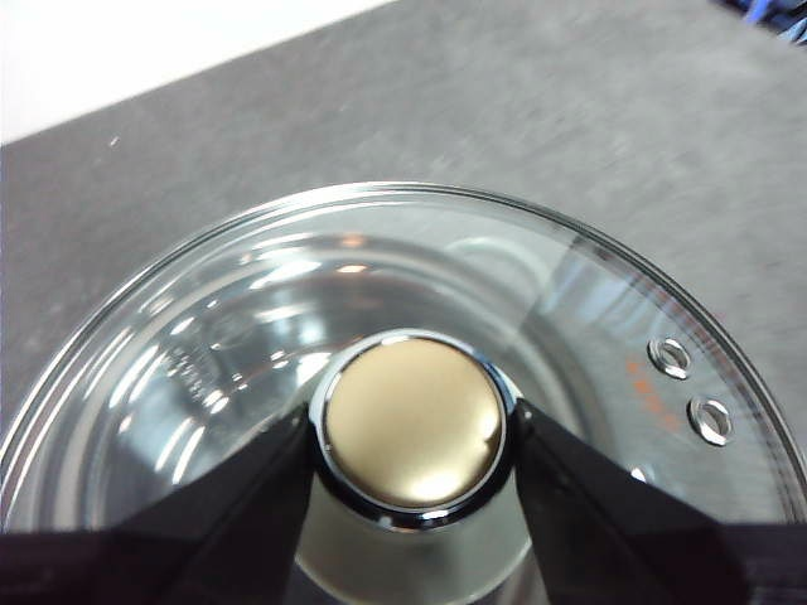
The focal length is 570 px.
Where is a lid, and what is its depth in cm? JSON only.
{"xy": [214, 345], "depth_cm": 21.2}
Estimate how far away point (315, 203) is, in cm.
21.9
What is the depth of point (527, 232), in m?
0.227
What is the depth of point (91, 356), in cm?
18.3
